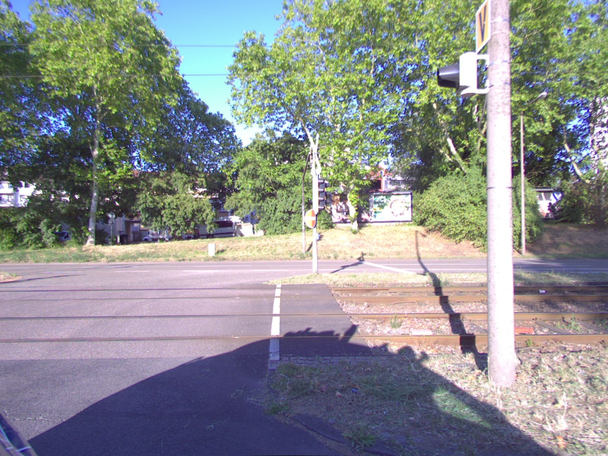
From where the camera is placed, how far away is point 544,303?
8544mm

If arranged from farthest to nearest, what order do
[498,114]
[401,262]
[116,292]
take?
[401,262] > [116,292] > [498,114]

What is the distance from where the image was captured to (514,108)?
11.4 ft

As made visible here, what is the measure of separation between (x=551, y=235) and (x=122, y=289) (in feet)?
105

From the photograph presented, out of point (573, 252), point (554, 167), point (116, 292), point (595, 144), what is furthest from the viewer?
point (554, 167)

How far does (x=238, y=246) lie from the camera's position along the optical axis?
2815cm

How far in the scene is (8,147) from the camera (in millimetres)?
33985

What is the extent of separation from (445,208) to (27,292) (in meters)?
26.1

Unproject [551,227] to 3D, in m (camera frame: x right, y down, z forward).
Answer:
(20.52, 0.00, 32.01)

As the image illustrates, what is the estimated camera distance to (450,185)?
28.5m

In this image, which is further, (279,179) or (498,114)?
(279,179)

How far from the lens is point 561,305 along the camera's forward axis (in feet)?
27.5

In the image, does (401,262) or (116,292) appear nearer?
(116,292)

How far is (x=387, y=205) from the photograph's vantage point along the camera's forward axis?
119 feet

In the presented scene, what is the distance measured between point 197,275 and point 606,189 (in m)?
32.6

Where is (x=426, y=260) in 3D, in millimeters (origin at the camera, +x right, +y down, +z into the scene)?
(7887, 2034, 24603)

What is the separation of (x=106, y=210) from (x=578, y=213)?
42211 millimetres

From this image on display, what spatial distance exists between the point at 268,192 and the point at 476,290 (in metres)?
25.1

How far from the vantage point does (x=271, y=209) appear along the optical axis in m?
35.3

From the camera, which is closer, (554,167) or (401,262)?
(401,262)

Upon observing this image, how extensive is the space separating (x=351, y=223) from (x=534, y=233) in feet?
48.6

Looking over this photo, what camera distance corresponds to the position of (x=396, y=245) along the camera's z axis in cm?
2875

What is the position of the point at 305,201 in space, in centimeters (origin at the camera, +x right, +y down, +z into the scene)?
(14, -214, 3098)
